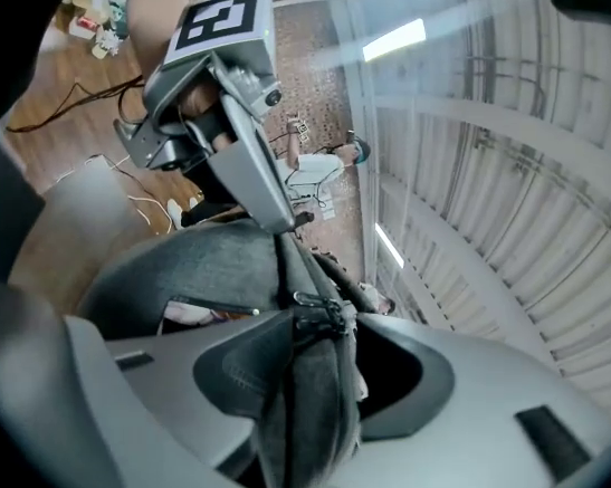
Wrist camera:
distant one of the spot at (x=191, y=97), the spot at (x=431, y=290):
The spot at (x=431, y=290).
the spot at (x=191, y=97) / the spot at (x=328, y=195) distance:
3.95 m.
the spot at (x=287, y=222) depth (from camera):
0.14 m.
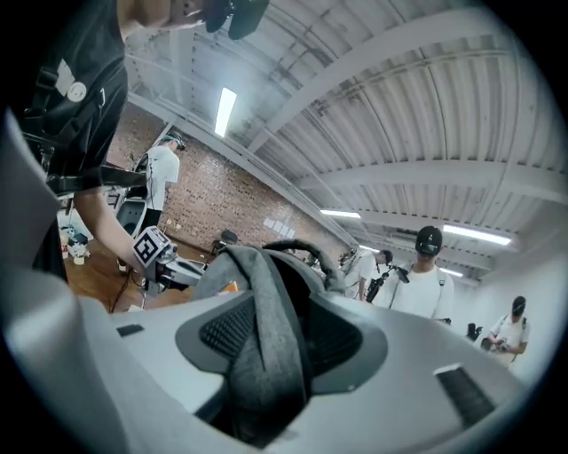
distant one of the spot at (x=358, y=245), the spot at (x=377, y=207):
The spot at (x=358, y=245).
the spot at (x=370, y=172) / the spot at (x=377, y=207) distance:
1.52 m.
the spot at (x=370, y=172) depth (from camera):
1.94 m.
